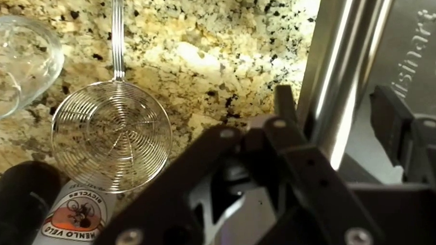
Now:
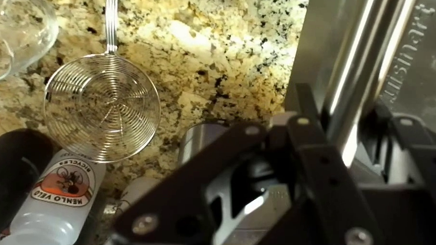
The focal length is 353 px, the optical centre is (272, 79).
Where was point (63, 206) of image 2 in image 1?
[76, 242]
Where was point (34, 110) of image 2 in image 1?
[41, 142]
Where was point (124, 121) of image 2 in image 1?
[134, 147]
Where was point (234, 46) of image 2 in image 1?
[244, 64]
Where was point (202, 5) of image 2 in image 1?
[209, 25]
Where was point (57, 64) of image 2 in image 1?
[63, 93]
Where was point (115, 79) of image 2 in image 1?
[122, 105]
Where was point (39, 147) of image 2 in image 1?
[46, 179]
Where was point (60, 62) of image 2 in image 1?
[66, 91]
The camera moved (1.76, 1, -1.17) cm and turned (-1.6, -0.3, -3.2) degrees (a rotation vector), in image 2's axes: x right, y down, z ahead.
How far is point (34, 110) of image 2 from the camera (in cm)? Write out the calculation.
In image 1: (41, 142)
Lens distortion: small
Without the rotation = (41, 142) rotated by (1.6, 0.3, 3.2) degrees = (42, 119)
Parallax in y = 119 − 110 = 9 px, too small to triangulate
Depth by eye ≈ 48.4 cm
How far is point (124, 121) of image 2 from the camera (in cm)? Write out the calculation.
In image 1: (134, 147)
Lens distortion: small
Without the rotation = (134, 147) rotated by (1.6, 0.3, 3.2) degrees = (133, 129)
Parallax in x = 133 − 124 = 9 px, too small to triangulate
Depth by eye ≈ 49.5 cm
